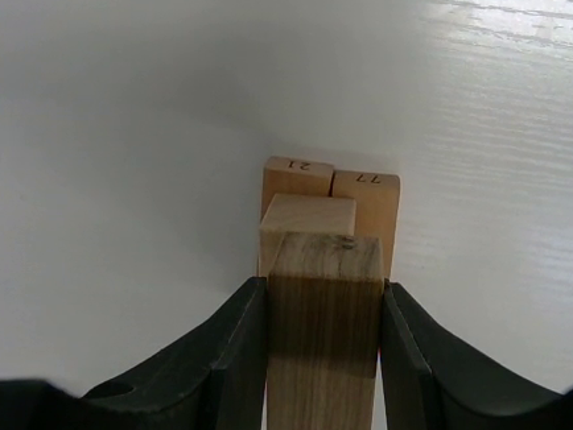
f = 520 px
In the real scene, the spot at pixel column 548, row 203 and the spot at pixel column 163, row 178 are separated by 14.9 centimetres, point to point.
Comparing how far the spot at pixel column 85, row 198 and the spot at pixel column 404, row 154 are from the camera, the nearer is the spot at pixel column 404, row 154.
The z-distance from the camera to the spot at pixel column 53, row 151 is 21.4 centimetres.
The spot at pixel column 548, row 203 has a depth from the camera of 18.7 centimetres.
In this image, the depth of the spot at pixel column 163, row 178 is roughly 21.1 centimetres.
